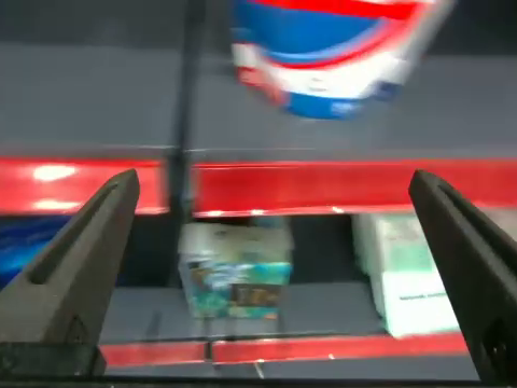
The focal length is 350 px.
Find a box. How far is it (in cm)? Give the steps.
Position in the image: (234, 269)
Edge pixels: (179, 268), (291, 268)
Apparent size = 291 - 179 = 112 px
Real size ~ 13.5 cm
Distance from the camera = focal length * real size / apparent size = 350 * 13.5 / 112 = 42.2 cm
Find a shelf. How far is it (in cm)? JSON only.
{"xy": [42, 97], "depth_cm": 26.9}
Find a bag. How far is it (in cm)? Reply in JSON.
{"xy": [333, 54], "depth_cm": 23.4}
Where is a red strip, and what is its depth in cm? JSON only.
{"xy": [333, 189], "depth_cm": 25.7}
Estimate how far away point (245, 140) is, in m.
0.253
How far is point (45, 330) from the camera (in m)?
0.066
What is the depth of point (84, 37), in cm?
32.4
